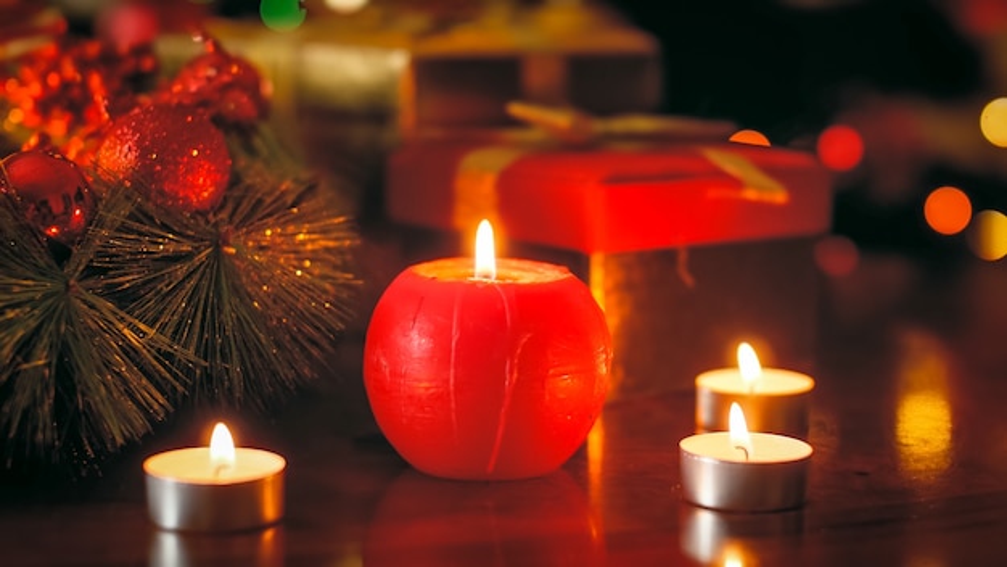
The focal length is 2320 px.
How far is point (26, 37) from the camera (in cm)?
88.0
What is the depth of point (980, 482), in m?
0.733
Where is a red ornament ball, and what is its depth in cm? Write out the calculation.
Position in the image: (168, 155)
Opposite edges: (106, 134), (229, 177)
Span in the image = sqrt((229 - 106)^2 + (177 - 134)^2) = 130 px
True span ≈ 4.2 cm
Distance from the camera = focal length * true span / span in the image = 2320 * 4.2 / 130 = 75.0 cm
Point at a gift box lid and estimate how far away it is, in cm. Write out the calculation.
Position in the image: (610, 192)
Opposite edges: (388, 186), (829, 198)
Span in the image = sqrt((829 - 388)^2 + (198 - 186)^2) = 441 px
True span ≈ 16.3 cm
Distance from the camera = focal length * true span / span in the image = 2320 * 16.3 / 441 = 85.8 cm
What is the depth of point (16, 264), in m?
0.700
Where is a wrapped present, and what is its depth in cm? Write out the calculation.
Position in the image: (641, 235)
Opposite edges: (390, 168), (814, 284)
Span in the image = sqrt((814 - 390)^2 + (284 - 168)^2) = 440 px
True span ≈ 16.3 cm
Distance from the camera = focal length * true span / span in the image = 2320 * 16.3 / 440 = 85.9 cm
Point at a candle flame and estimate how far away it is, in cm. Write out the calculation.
Position in the image: (485, 253)
Opposite edges: (483, 219), (486, 279)
Span in the image = sqrt((486 - 483)^2 + (279 - 219)^2) = 60 px
True span ≈ 1.9 cm
Distance from the camera = focal length * true span / span in the image = 2320 * 1.9 / 60 = 73.5 cm
